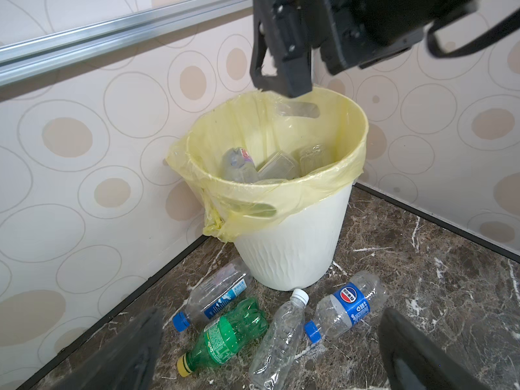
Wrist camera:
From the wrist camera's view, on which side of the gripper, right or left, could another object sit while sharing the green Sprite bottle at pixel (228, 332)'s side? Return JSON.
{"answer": "left"}
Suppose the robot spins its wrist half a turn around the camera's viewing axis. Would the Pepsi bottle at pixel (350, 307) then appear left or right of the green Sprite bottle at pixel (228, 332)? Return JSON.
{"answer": "left"}
